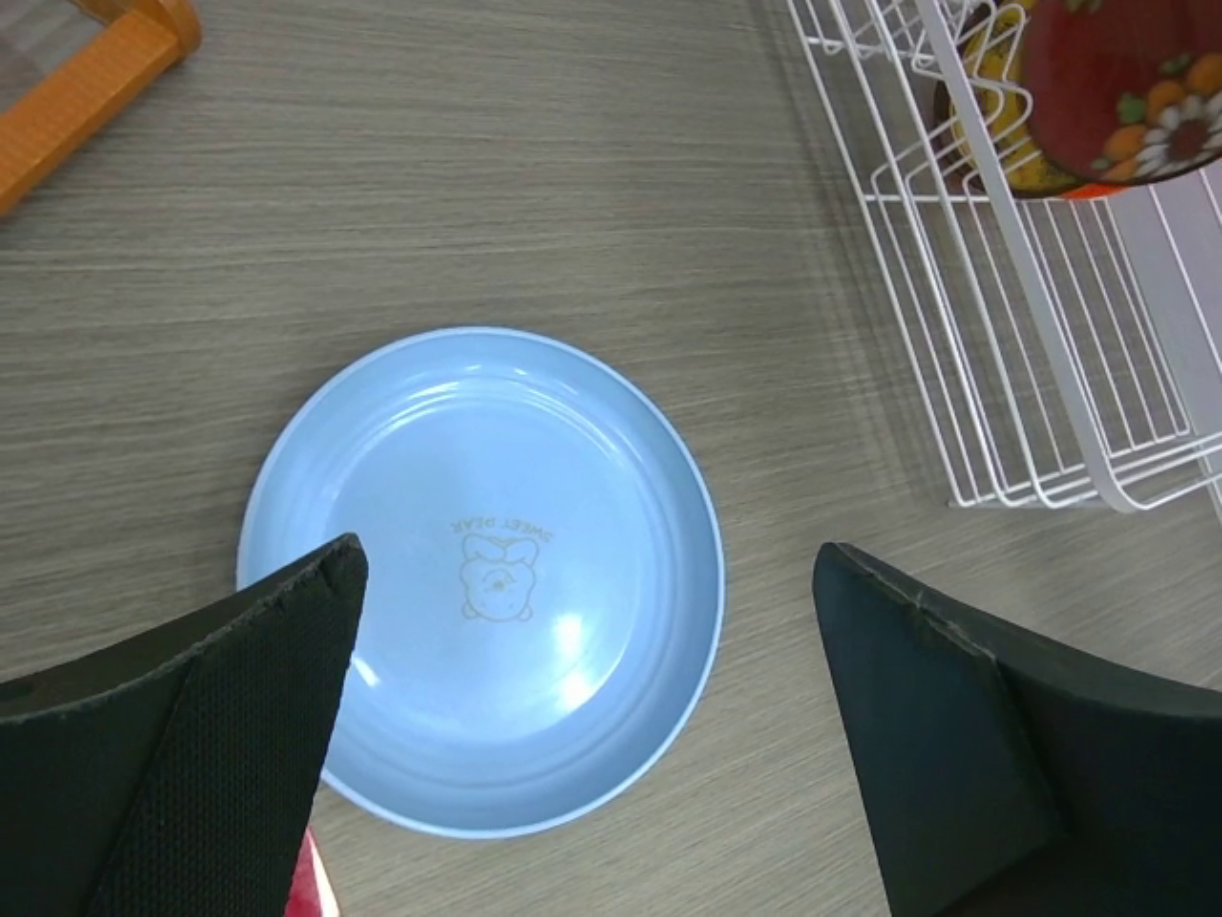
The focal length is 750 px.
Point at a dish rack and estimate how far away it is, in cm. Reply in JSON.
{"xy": [1079, 300], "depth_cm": 56.3}
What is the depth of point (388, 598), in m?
0.294
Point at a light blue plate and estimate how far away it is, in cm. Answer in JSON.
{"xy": [527, 505], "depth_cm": 32.7}
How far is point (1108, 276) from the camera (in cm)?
59.0
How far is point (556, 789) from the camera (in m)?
0.289
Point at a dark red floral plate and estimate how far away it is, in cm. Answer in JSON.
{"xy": [1121, 75], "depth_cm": 39.4}
